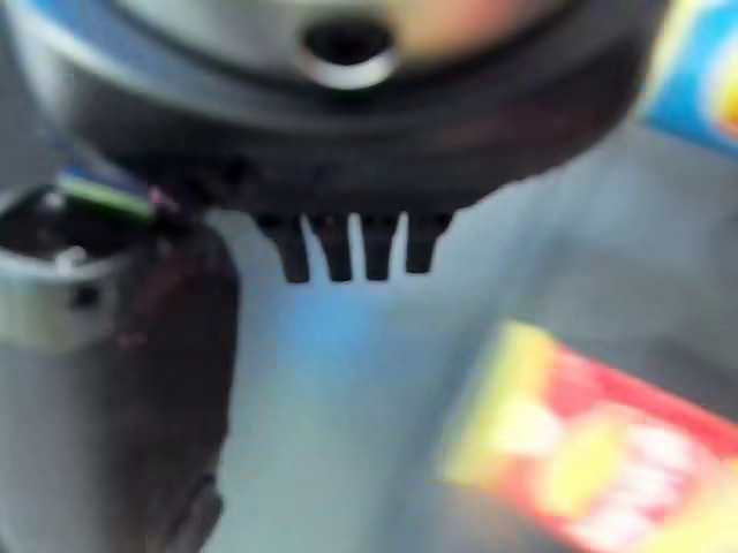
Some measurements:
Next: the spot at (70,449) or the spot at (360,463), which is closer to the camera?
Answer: The spot at (70,449)
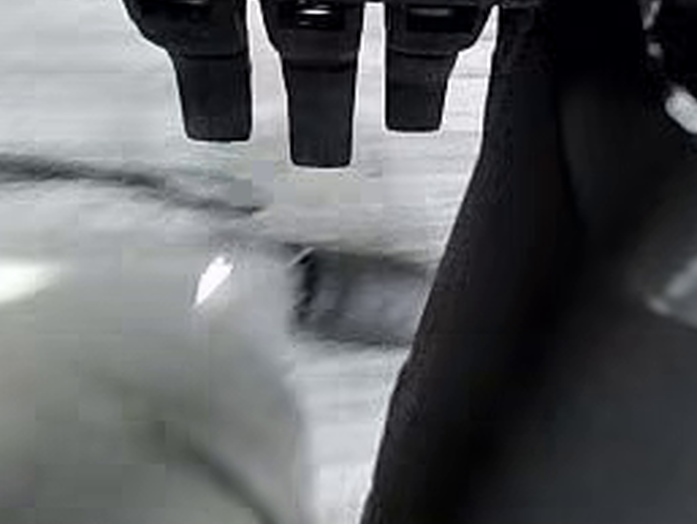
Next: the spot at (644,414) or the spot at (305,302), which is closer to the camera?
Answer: The spot at (644,414)
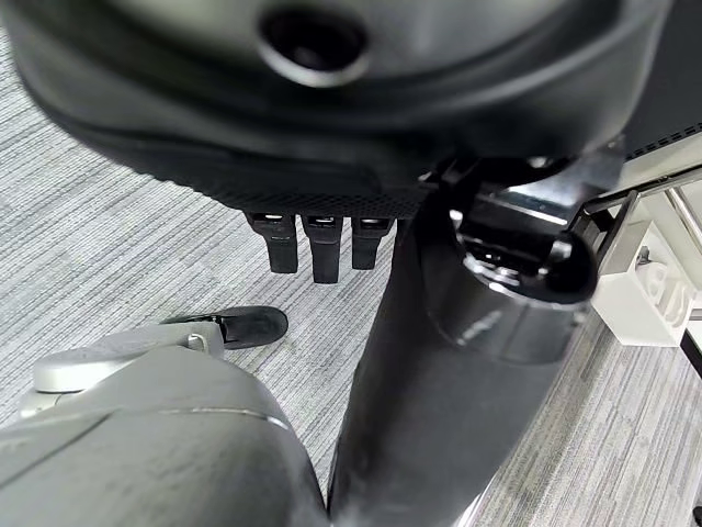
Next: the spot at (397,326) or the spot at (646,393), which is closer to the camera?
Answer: The spot at (397,326)
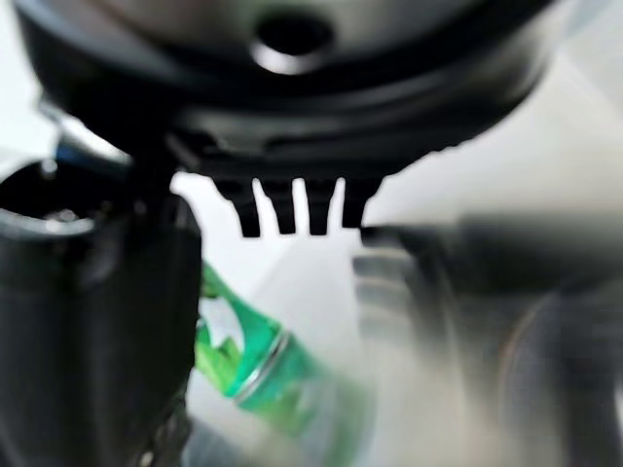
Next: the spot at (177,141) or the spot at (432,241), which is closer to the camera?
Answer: The spot at (177,141)
